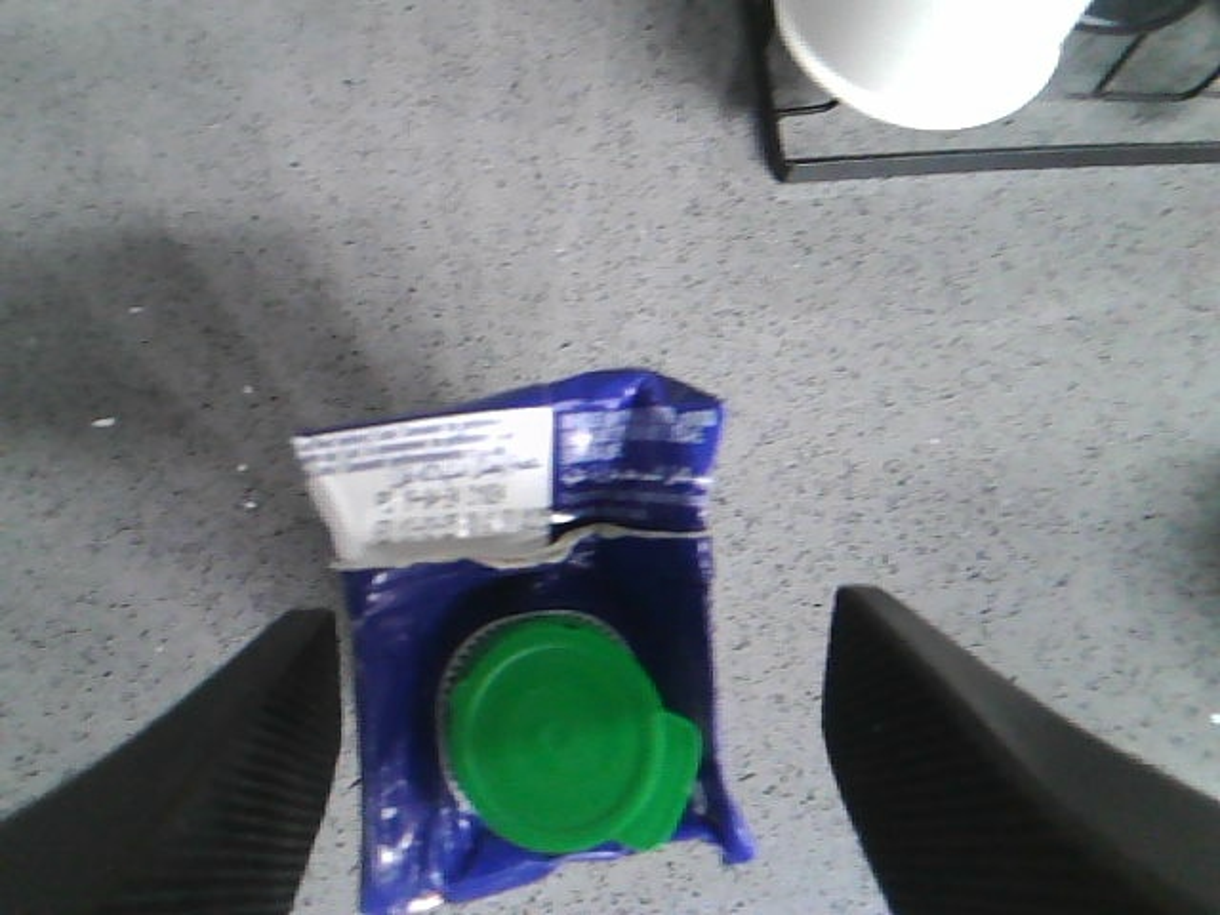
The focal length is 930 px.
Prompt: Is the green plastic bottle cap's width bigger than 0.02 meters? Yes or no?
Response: Yes.

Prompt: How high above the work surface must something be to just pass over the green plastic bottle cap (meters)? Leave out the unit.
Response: 0.199

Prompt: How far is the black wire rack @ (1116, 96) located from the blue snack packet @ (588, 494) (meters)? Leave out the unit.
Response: 0.379

